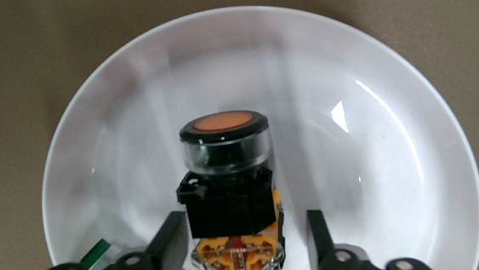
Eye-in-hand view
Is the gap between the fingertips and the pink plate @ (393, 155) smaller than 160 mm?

yes

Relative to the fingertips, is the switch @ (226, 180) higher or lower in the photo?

higher

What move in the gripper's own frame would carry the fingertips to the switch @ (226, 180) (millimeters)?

left 5, up 37, back 38

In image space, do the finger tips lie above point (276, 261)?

yes

